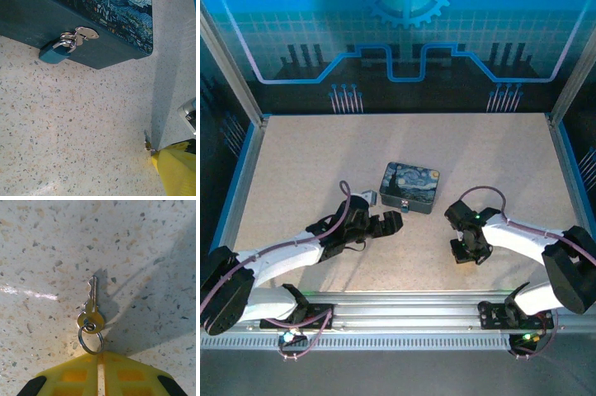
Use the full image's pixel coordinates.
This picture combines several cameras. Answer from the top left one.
(1) Where is the hasp near 86,32 left-right relative to the gripper fingers, and how far? No need to be exact.
Solution: 7 millimetres to the right.
(2) how far ahead of the gripper tips is the hasp near 86,32 along its axis
A. 44 millimetres B. 12 millimetres C. 23 millimetres D. 83 millimetres
Solution: D
(3) As seen by the hand camera, should the hand move up or down to line up on the printed tin near 12,12?
A. down B. up
Solution: B
(4) Need the left-right offset of the printed tin near 12,12 wrt the fingertips.
A. 49 millimetres to the right B. 49 millimetres to the left
Solution: B
(5) Where does the padlock near 53,53 sit laterally compared with the fingertips?
A. 24 millimetres to the left B. 24 millimetres to the right
Solution: A
(6) how far do the fingers have to go forward to get to the padlock near 53,53
A. 102 millimetres B. 63 millimetres
Solution: A
(7) If I'm looking through this camera, how far away is the printed tin near 12,12?
A. 215 millimetres B. 127 millimetres C. 364 millimetres
Solution: B
